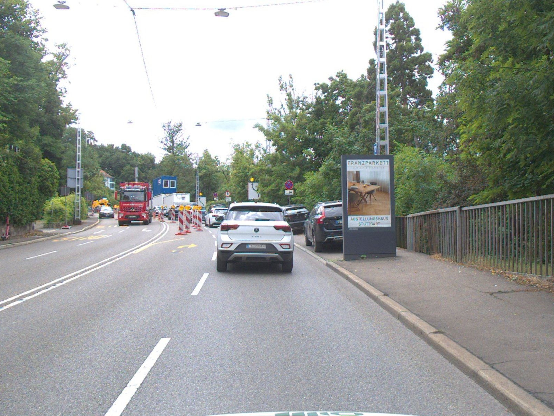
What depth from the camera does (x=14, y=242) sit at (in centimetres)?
2552

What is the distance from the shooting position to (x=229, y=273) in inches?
493

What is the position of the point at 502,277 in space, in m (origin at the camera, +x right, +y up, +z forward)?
(4.01, -1.17, 9.84)

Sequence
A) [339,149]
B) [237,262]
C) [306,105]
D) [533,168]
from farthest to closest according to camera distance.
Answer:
[306,105] → [339,149] → [237,262] → [533,168]

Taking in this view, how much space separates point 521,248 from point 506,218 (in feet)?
2.37

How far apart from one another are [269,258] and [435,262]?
380 centimetres

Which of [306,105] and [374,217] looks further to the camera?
[306,105]

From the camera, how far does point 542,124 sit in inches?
300

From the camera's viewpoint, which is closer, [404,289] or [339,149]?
[404,289]

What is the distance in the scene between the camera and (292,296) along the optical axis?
9.43 m

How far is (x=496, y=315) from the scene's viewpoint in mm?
6965

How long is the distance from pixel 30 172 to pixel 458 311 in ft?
86.4

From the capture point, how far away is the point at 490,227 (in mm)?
11580

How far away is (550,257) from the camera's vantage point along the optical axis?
30.0 ft

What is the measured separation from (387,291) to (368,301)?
0.49 metres

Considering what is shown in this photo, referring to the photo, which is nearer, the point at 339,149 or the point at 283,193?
the point at 339,149

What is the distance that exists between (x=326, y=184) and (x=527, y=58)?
25242mm

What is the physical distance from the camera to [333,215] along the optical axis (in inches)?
686

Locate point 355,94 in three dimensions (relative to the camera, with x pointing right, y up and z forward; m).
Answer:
(5.78, 7.96, 41.05)

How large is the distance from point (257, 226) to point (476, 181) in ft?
29.3

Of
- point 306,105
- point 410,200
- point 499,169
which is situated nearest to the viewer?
point 499,169

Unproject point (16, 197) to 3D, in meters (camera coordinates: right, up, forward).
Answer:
(-12.67, 0.48, 27.54)

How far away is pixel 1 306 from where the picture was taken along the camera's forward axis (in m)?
8.65
